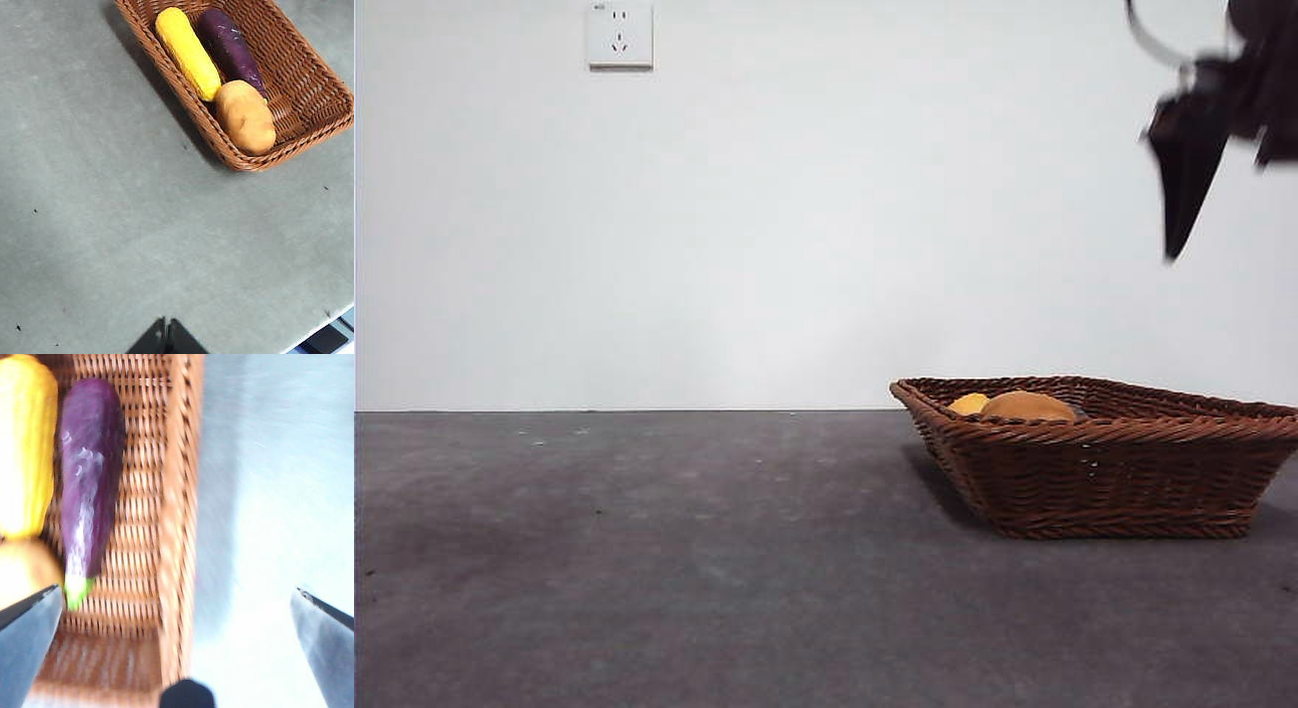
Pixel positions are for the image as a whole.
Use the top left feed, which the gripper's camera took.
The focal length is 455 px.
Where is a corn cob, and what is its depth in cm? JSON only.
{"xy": [187, 52], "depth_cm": 54.0}
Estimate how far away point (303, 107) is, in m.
0.583
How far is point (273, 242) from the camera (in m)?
0.514
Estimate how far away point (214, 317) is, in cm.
46.4
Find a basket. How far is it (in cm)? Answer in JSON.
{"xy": [310, 96], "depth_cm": 57.7}
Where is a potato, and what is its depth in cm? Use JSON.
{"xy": [245, 117], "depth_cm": 51.1}
